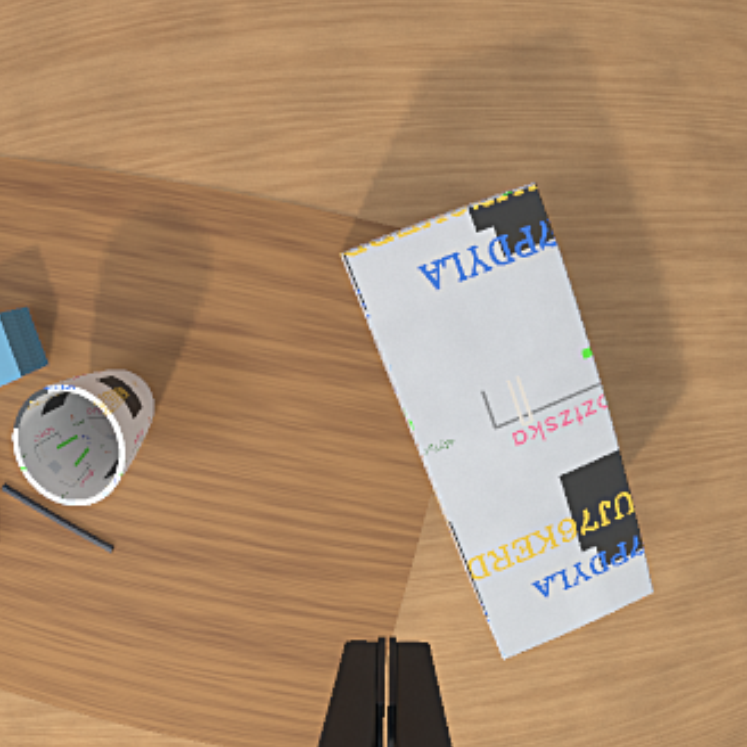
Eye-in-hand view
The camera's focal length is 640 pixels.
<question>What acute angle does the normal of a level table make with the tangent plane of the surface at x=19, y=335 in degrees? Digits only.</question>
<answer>1</answer>
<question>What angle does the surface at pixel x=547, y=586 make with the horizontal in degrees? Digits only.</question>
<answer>0</answer>
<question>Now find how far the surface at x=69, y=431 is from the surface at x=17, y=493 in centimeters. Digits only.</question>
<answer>8.0</answer>
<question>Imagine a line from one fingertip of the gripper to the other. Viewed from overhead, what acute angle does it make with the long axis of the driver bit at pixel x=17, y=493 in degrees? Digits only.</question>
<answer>29</answer>
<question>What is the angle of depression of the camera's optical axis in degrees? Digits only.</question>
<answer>78</answer>
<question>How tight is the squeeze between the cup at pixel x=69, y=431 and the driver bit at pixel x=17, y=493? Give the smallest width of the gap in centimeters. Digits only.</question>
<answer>6.4</answer>
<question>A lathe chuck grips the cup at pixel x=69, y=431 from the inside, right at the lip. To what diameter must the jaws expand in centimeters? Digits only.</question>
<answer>5.4</answer>
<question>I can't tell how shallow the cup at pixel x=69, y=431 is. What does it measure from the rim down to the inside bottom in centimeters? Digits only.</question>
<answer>7.6</answer>
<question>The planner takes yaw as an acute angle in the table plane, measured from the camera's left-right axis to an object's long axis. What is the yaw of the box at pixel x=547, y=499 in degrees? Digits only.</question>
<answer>68</answer>
